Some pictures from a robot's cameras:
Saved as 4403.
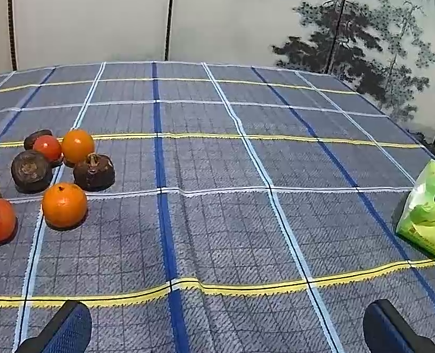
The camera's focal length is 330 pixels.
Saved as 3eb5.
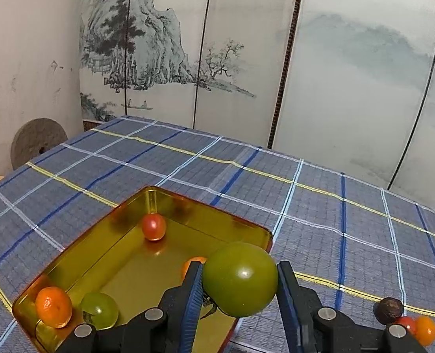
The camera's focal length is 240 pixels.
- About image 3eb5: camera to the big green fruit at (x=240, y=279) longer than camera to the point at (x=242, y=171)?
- No
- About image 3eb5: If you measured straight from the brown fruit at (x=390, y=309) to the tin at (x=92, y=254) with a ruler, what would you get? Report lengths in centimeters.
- The Euclidean distance from the brown fruit at (x=390, y=309) to the tin at (x=92, y=254) measures 35.0 centimeters.
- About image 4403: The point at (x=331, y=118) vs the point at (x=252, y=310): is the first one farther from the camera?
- Yes
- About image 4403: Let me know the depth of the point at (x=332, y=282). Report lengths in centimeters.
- In camera coordinates, the point at (x=332, y=282) has a depth of 22.1 centimeters.
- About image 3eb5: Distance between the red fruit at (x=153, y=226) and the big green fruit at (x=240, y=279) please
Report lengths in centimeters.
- The segment joining the red fruit at (x=153, y=226) and the big green fruit at (x=240, y=279) has a length of 20.9 centimeters.
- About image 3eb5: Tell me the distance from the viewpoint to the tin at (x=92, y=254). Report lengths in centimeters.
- The tin at (x=92, y=254) has a depth from the camera of 24.1 centimeters.
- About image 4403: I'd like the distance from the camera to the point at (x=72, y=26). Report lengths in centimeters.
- Seen from the camera, the point at (x=72, y=26) lies at a depth of 83.0 centimeters.
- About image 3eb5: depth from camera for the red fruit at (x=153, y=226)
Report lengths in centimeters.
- The range from the camera to the red fruit at (x=153, y=226) is 28.2 centimeters.
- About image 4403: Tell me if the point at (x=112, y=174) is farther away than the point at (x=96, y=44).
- No
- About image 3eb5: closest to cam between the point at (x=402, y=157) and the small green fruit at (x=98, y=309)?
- Between the point at (x=402, y=157) and the small green fruit at (x=98, y=309), the one that comes first in depth is the small green fruit at (x=98, y=309).
